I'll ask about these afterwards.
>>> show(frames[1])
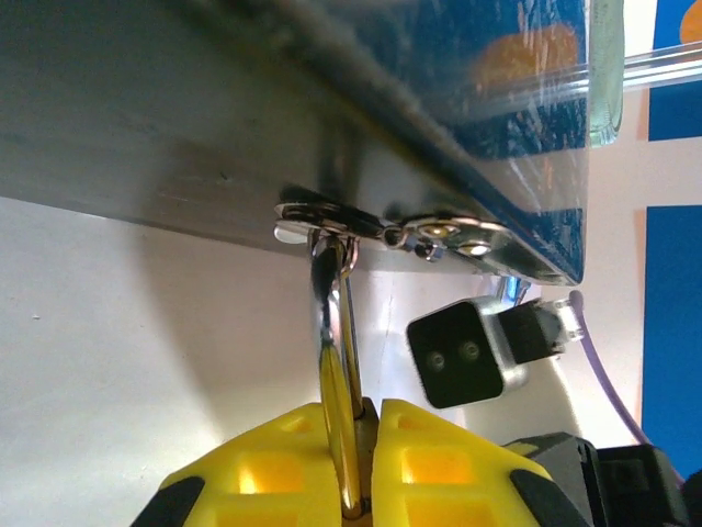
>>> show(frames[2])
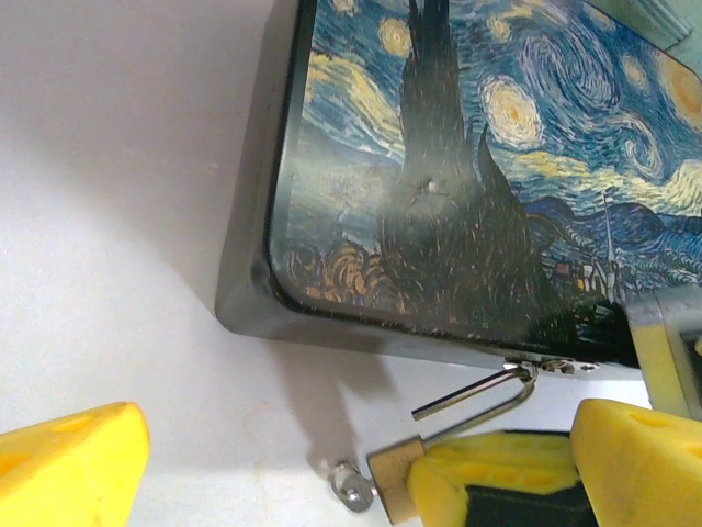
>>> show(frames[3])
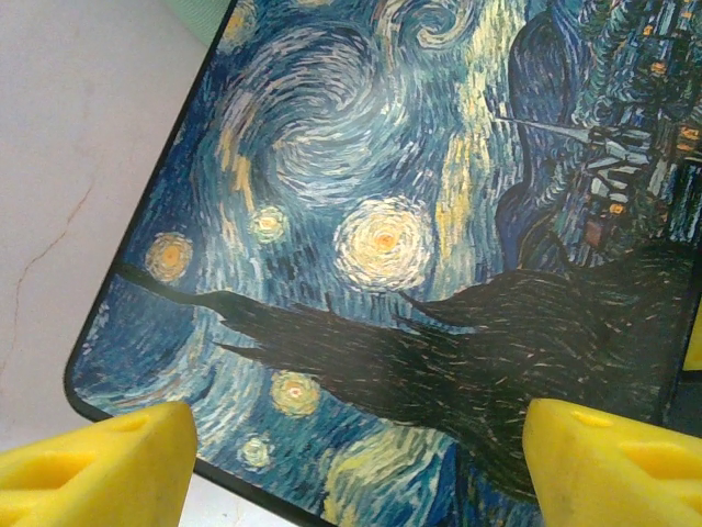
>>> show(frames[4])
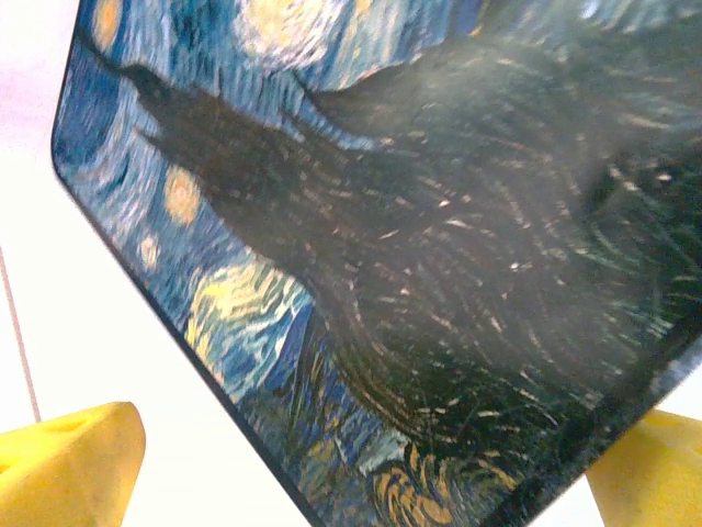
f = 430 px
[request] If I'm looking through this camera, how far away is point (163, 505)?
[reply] 11.3 inches
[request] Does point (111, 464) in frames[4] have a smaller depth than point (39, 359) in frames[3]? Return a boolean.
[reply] true
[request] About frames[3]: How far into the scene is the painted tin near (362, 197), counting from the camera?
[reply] 5.6 inches
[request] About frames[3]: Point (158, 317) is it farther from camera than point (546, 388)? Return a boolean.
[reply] true
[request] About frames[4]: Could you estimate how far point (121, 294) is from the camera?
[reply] 12.0 inches
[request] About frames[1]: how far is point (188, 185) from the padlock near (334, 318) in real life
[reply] 1.3 inches
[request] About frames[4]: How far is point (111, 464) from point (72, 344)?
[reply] 13.1 inches
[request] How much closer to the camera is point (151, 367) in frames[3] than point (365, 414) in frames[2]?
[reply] 2.6 inches
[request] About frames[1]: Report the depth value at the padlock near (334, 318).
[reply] 2.9 inches
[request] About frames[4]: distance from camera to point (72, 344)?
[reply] 14.0 inches
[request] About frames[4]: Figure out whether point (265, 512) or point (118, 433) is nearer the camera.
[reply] point (118, 433)
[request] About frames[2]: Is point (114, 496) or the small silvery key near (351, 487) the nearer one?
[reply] point (114, 496)
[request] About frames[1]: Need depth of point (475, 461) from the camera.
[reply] 2.6 inches
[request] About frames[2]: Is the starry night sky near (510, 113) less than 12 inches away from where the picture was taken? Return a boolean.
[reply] true
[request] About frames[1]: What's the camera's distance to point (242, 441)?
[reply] 2.9 inches
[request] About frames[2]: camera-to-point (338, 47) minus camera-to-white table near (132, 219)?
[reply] -1.7 inches
